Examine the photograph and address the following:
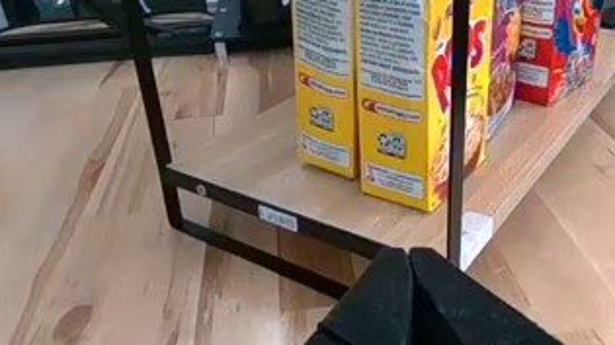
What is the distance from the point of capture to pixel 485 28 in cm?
33.2

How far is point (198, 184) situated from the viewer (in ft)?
1.252

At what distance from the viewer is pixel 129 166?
49.7 cm

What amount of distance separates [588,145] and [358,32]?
10.36 inches

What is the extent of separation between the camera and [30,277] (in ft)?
1.254

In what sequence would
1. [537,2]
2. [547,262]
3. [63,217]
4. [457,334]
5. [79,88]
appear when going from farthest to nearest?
[79,88], [63,217], [537,2], [547,262], [457,334]

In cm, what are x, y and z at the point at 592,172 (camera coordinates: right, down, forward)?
(20.5, 0.0, 43.8)

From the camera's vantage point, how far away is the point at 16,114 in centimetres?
60.8

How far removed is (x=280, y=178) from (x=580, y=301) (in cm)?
17.9

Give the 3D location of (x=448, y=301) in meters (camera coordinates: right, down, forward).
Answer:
(0.018, 0.017, 0.081)

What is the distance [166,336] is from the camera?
12.97 inches

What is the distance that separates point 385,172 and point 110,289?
17.0 cm

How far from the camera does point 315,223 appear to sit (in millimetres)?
334

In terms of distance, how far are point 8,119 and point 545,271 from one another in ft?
1.595

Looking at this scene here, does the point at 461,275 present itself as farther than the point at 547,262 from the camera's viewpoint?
No

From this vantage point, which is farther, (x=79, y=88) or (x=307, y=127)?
(x=79, y=88)

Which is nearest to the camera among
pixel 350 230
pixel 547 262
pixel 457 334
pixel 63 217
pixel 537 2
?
pixel 457 334

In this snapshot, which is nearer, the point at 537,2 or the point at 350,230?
the point at 350,230

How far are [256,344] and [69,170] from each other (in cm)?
25.3

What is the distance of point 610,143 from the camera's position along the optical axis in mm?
474

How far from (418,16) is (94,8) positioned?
0.511 meters

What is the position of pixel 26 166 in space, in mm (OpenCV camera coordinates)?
(-218, -5, 510)

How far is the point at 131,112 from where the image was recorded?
59.0cm
